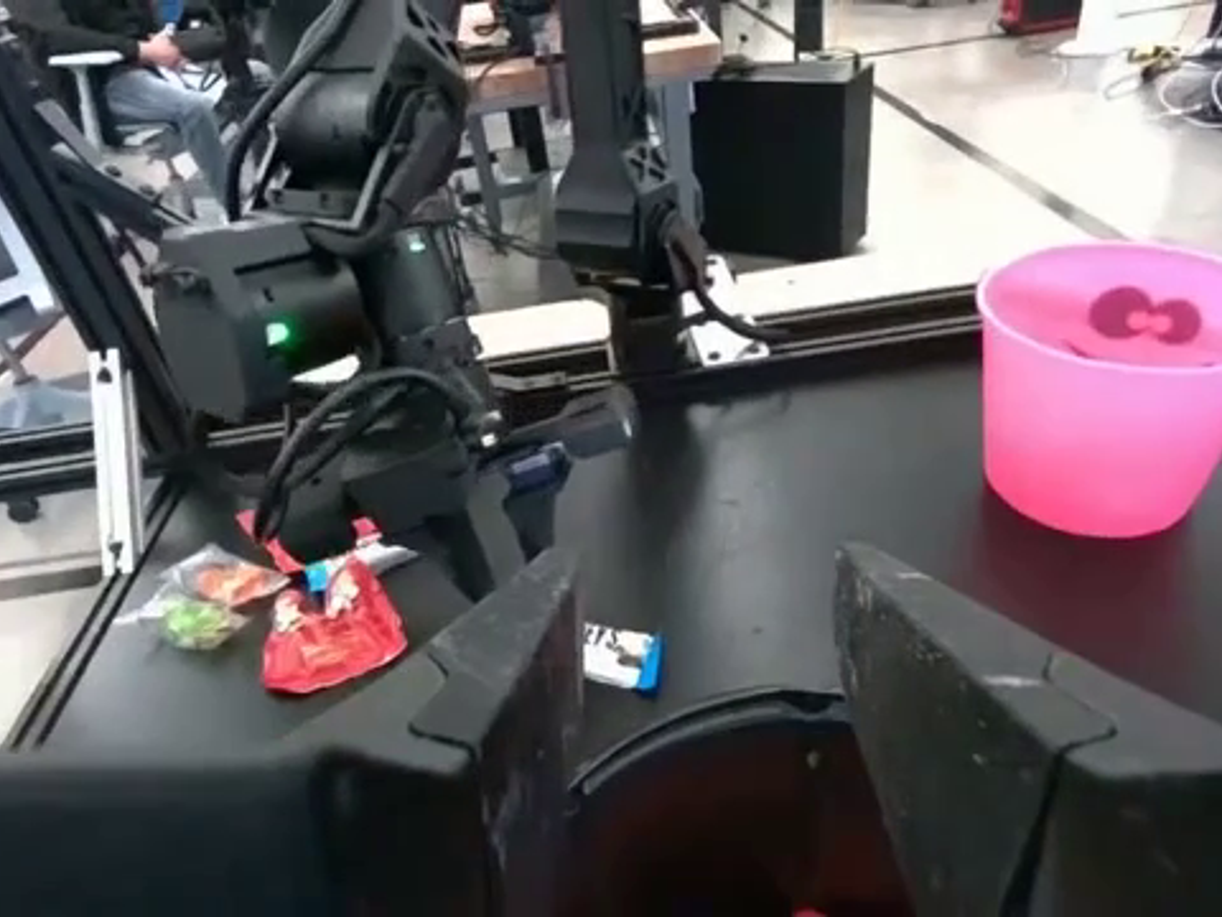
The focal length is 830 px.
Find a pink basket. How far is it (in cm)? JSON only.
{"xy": [1136, 383], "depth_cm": 38.1}
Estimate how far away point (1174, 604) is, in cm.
40.8
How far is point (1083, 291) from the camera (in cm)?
49.2
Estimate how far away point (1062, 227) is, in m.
2.621
